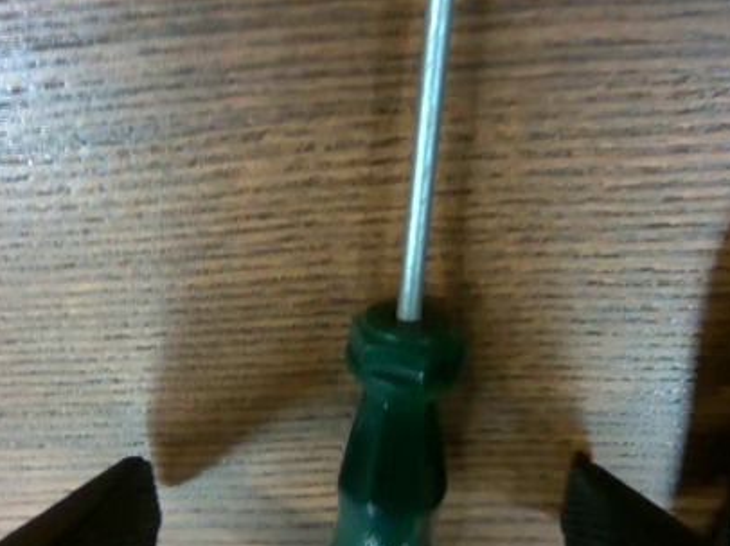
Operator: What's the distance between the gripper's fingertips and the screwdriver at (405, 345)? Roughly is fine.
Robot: 3cm
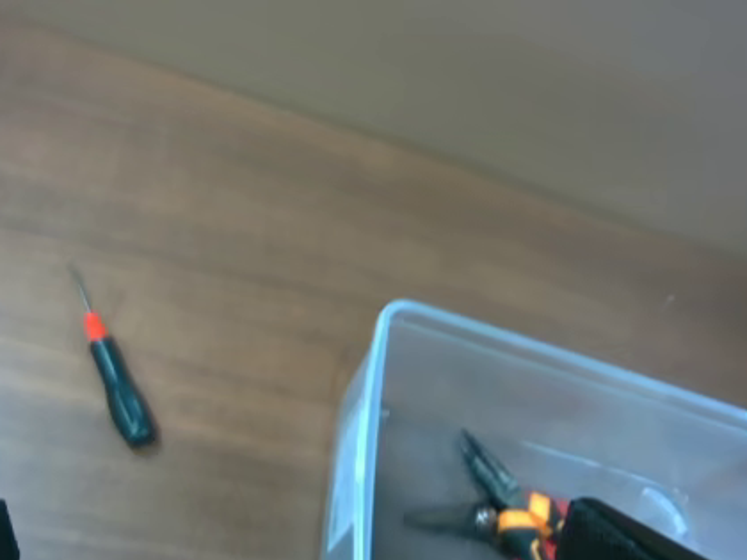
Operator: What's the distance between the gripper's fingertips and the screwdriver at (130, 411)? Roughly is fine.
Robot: 27cm
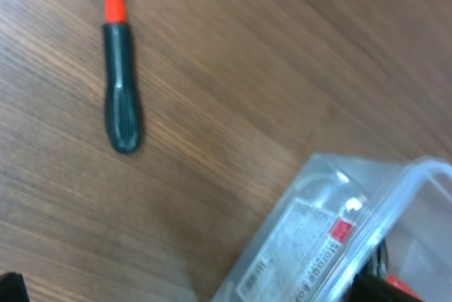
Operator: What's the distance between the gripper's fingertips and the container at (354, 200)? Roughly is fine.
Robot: 15cm
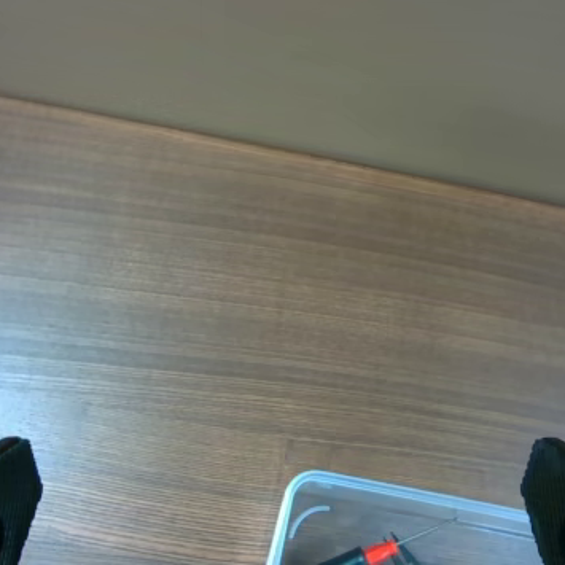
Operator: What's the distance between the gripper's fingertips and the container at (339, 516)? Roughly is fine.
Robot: 35cm
